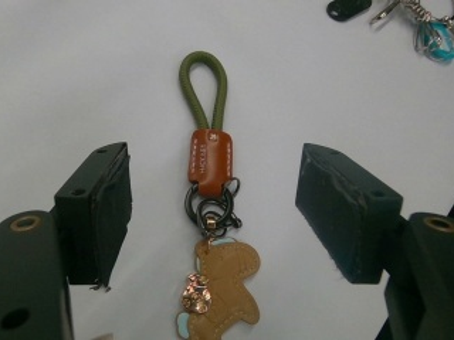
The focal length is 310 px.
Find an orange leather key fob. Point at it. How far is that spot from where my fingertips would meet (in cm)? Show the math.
Where the fingertips would meet: at (223, 175), depth: about 11.2 cm
Orange leather key fob: at (212, 152), depth: about 17.9 cm
Ahead = object depth - fingertip depth = 17.9 - 11.2 = 6.7 cm
Right of the fingertips: about -0.1 cm
Down from the fingertips: about -1.2 cm
Distance = sqrt(ahead^2 + right^2 + down^2) = sqrt(6.7^2 + (-0.1)^2 + (-1.2)^2) = 6.8 cm
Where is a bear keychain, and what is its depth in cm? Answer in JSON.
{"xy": [217, 301], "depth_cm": 15.7}
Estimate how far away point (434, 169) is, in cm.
21.4
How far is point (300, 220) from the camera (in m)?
0.19
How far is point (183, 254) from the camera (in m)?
0.17
